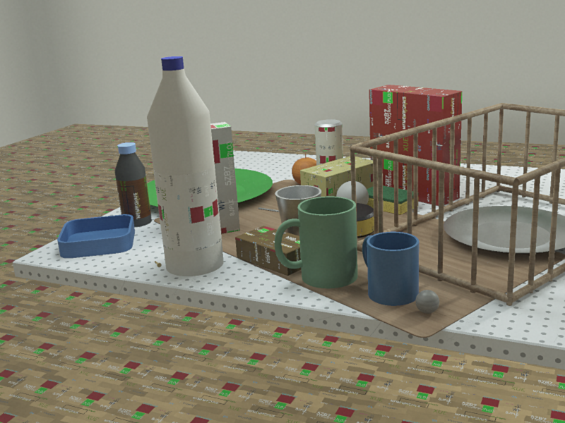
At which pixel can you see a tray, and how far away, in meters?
[97,231], 1.209 meters

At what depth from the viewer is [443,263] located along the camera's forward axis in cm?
99.7

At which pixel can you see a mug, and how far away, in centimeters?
(324, 242), 91.9 centimeters

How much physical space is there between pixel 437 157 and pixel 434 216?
0.11 meters

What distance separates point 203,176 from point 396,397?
1.54m

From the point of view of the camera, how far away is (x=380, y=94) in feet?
4.13

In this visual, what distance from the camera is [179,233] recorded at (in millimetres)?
990

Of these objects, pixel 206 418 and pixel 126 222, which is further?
pixel 206 418

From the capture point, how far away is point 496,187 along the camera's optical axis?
4.188ft

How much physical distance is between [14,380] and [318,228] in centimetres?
199.2

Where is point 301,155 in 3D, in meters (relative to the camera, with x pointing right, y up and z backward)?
(0.046, 0.133, -1.634)

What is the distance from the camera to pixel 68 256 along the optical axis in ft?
3.63

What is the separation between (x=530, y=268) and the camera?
0.88 meters

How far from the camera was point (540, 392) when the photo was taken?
2.25 metres

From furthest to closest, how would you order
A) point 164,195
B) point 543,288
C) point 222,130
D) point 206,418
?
1. point 206,418
2. point 222,130
3. point 164,195
4. point 543,288

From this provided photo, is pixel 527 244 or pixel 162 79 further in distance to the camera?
pixel 527 244

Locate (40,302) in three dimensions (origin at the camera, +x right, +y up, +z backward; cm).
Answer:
(-109.7, -41.2, -312.8)

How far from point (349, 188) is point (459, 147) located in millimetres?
217

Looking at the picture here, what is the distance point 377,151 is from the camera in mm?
969
